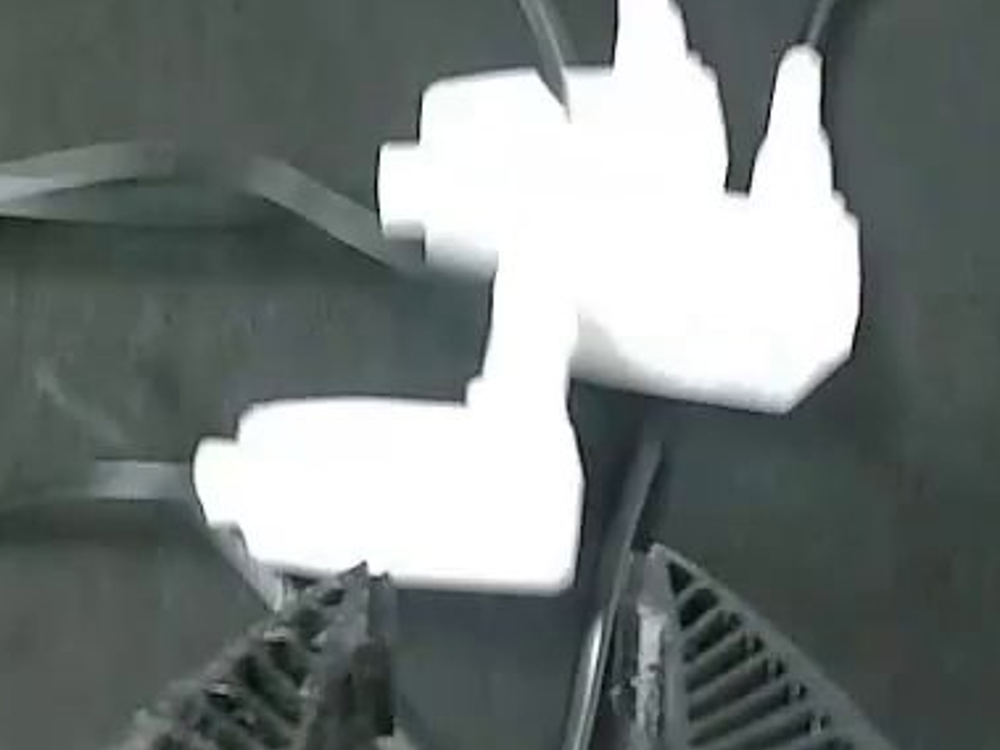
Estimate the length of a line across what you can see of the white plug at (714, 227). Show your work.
True size: about 7.0 cm
Edge pixels: (508, 72), (853, 332)
Apparent size = sqrt((853 - 508)^2 + (332 - 72)^2) = 432 px
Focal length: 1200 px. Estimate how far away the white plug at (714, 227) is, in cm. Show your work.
Distance from the camera = focal length * true size / apparent size = 1200 * 7.0 / 432 = 19.4 cm
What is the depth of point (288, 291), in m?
0.207
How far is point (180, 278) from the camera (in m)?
0.207
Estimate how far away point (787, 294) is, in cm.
18.0
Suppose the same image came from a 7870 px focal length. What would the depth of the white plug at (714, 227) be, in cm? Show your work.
Distance from the camera = focal length * true size / apparent size = 7870 * 7.0 / 432 = 127.5 cm
